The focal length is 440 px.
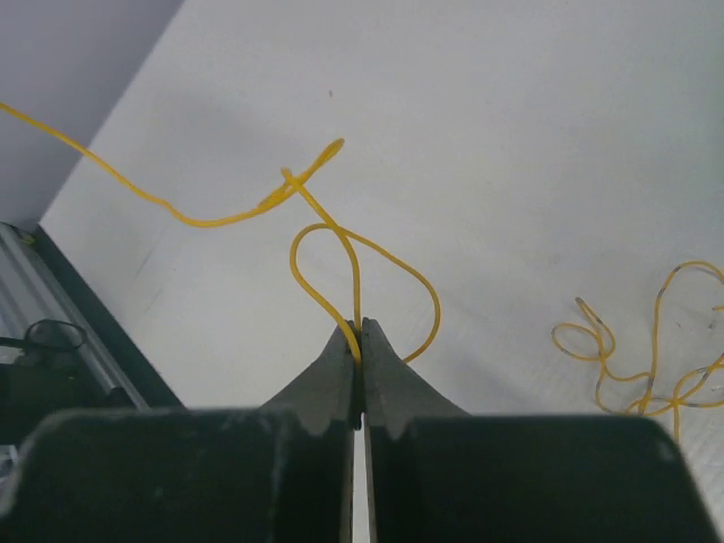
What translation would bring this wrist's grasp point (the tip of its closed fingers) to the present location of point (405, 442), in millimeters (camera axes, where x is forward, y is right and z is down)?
(-113, 5, -4)

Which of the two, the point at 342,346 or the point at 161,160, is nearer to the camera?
the point at 342,346

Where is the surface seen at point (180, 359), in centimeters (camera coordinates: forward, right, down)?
(35.4, -14.8, 6.6)

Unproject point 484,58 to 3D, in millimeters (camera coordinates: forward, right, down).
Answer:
(308, 85, -154)

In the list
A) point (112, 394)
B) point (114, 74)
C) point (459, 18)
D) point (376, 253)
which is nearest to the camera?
point (376, 253)

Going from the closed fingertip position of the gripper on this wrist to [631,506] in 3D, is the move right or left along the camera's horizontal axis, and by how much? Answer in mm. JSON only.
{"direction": "right", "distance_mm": 19}

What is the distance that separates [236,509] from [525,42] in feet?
1.123

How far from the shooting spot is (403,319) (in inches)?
10.96

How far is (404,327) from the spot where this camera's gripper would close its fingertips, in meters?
0.131

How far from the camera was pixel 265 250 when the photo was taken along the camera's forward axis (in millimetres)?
346

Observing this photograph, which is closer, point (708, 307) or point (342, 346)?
point (342, 346)

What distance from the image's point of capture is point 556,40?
11.35 inches

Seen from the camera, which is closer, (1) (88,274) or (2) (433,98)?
(2) (433,98)

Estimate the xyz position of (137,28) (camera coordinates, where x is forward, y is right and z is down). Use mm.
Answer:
(556, -287, -317)

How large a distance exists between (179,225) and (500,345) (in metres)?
0.302

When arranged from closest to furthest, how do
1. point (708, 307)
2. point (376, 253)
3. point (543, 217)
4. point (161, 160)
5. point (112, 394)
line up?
point (708, 307) < point (543, 217) < point (376, 253) < point (112, 394) < point (161, 160)

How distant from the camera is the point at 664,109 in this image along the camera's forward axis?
0.808 feet

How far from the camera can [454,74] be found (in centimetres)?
31.6

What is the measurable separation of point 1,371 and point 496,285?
36.8 cm

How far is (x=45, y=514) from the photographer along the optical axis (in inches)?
1.15

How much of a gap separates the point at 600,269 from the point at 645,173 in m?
0.060

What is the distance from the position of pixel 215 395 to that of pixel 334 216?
0.160 meters

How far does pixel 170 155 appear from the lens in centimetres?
44.0

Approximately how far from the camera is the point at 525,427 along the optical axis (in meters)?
0.033

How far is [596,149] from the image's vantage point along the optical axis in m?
0.256

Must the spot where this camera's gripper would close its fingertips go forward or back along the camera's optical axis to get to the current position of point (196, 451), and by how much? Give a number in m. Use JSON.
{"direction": "back", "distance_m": 0.118}
